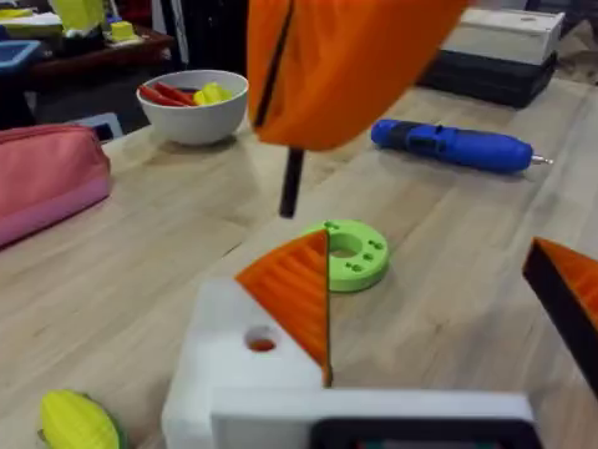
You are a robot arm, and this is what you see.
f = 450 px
[INFO] measured distance the thin dark pin at 290,186 to pixel 543,196: 49cm
[INFO] measured distance pixel 359,70 to pixel 167,233: 43cm
[INFO] straight-line distance pixel 486,97 to pixel 10,69: 118cm
